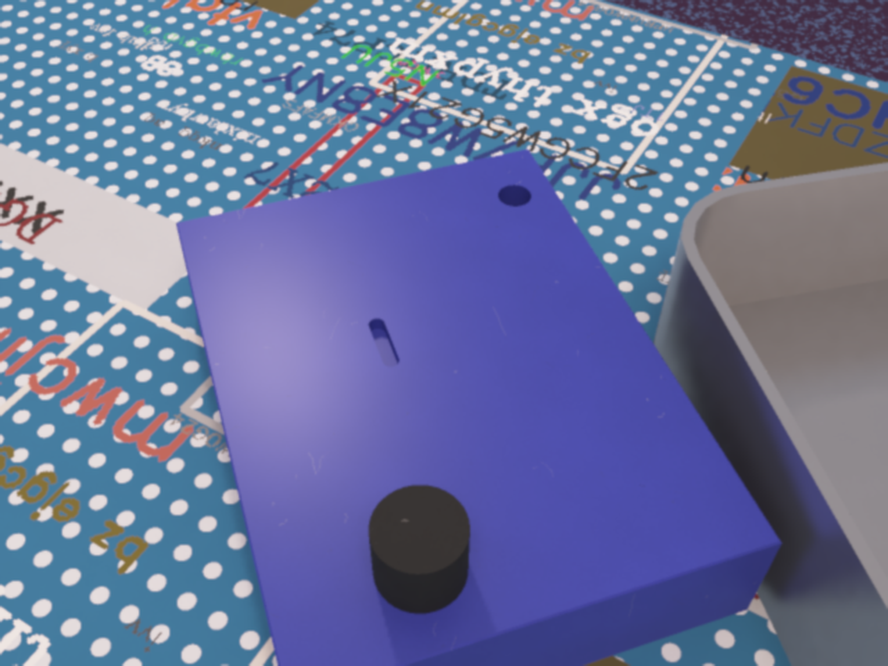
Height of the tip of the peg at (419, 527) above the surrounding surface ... 1.8 cm
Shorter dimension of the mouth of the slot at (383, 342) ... 0.5 cm
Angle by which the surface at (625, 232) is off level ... 0°
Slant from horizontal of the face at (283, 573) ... 0°
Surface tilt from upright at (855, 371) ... 90°
